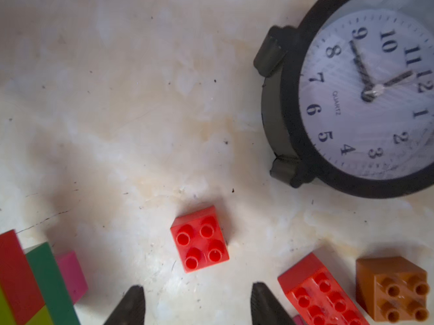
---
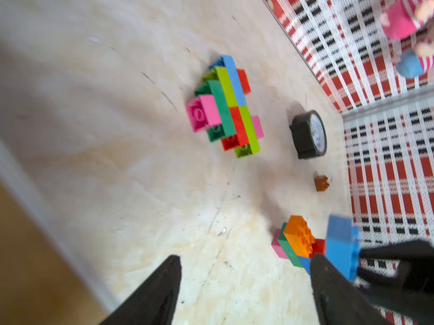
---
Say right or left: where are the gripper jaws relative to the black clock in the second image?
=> Left.
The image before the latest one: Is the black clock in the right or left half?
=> Right.
